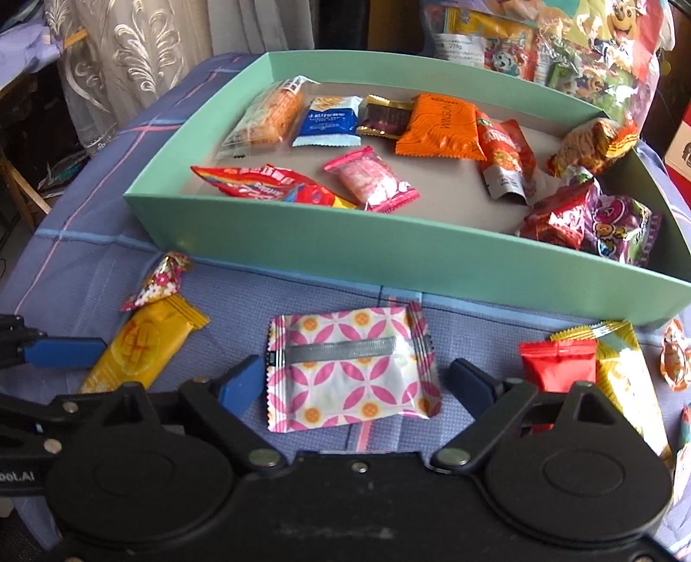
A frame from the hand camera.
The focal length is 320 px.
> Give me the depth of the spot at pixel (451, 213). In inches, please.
roughly 8.1in
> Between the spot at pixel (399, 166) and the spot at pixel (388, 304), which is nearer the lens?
the spot at pixel (388, 304)
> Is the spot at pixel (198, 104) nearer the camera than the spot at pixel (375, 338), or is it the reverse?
the spot at pixel (375, 338)
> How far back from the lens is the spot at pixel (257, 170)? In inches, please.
roughly 7.6in
